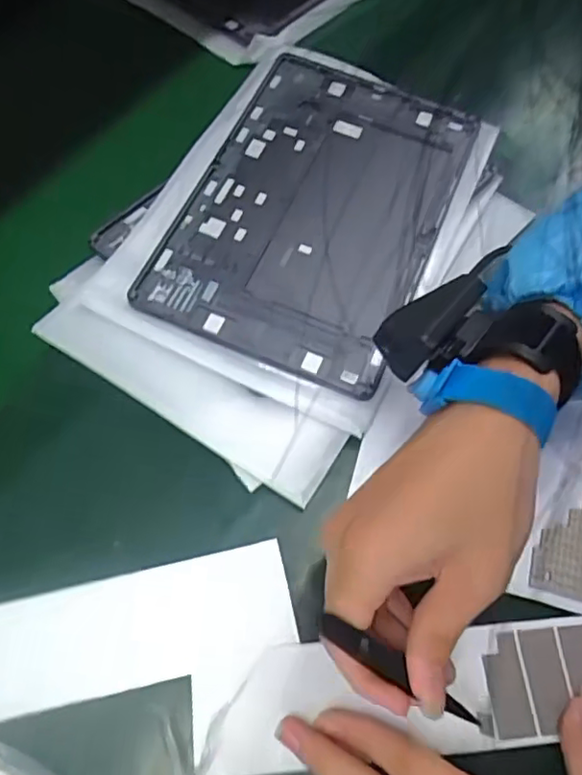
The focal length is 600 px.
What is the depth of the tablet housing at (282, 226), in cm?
40.3
